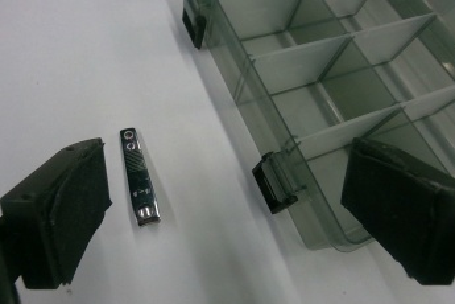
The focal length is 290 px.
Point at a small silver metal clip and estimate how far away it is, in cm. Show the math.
Position in the image: (140, 176)
Endpoints: (127, 178), (148, 172)
Apparent span = √((148 - 127)² + (178 - 172)²) = 22 px
Physical span ≈ 1.1 cm
Distance from the camera = focal length × physical span / apparent span = 290 × 1.1 / 22 = 14.5 cm
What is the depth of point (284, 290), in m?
0.143
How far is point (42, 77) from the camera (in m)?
0.177
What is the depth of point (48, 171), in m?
0.076
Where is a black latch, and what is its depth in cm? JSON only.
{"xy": [273, 183], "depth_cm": 13.9}
